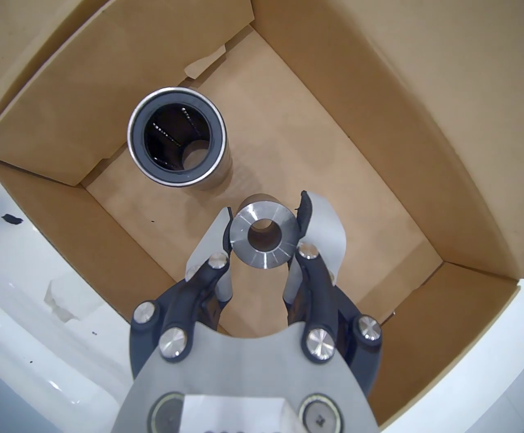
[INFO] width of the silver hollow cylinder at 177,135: 5.0 cm
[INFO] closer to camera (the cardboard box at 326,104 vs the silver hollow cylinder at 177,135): the silver hollow cylinder
